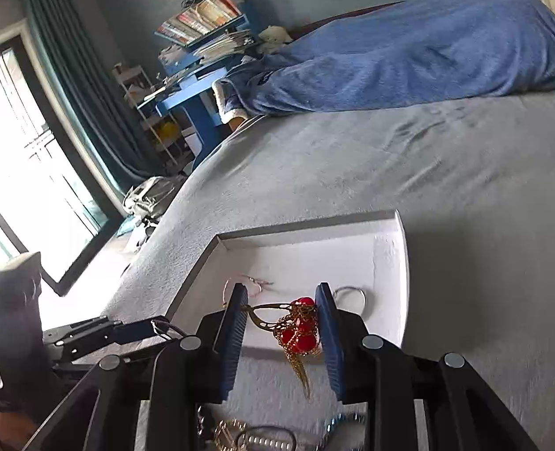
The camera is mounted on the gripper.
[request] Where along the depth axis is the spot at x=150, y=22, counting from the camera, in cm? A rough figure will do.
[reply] Approximately 151 centimeters.
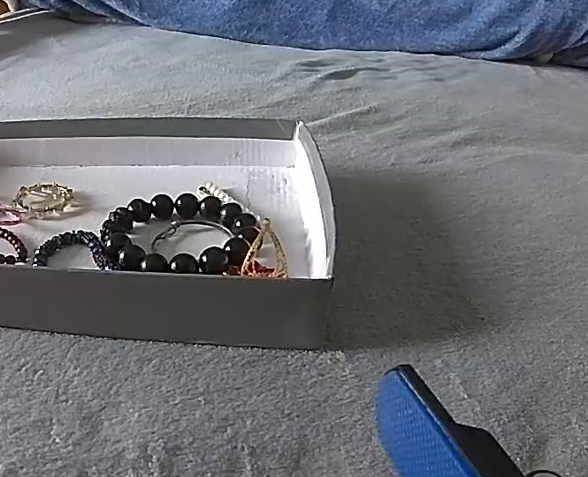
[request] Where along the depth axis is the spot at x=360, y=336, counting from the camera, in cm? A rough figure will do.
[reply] Approximately 24 centimeters.
